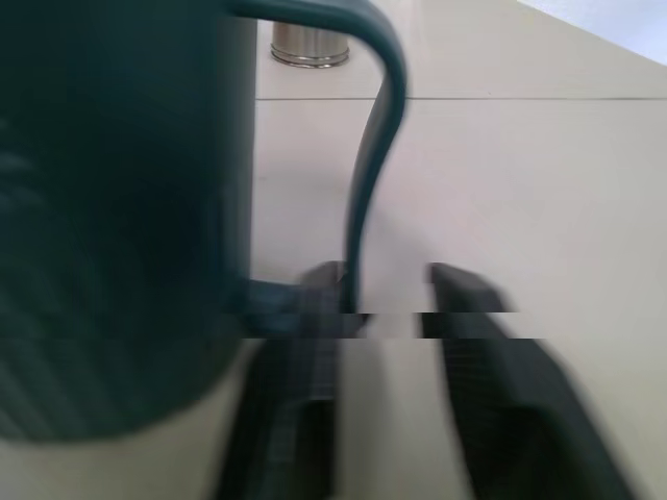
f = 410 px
Let me know whether pixel (91, 377) is farther from the camera than 4 cm. Yes or no?
Yes.
What's farther from the viewpoint: pixel (29, 421) or pixel (248, 372)?
In terms of distance to the camera, between pixel (29, 421) and pixel (248, 372) the larger belongs to pixel (29, 421).
Tell me the distance between pixel (372, 38) and pixel (29, 421). Roughly is fine.
Going straight from pixel (372, 38) to pixel (29, 421) covers 10 cm.
depth of pixel (372, 38)
Roughly is fine.
By my estimate, pixel (372, 38) is 6 cm from the camera.
What's the depth of pixel (477, 334) in this frame? Roughly is fine.
The range from the camera to pixel (477, 334) is 7 cm.
What's the camera depth reading for pixel (584, 404)? Roughly is fine.
Pixel (584, 404) is at a depth of 6 cm.
Give me the range from the camera to pixel (278, 342). Roughly is fine.
Seen from the camera, pixel (278, 342) lies at a depth of 7 cm.
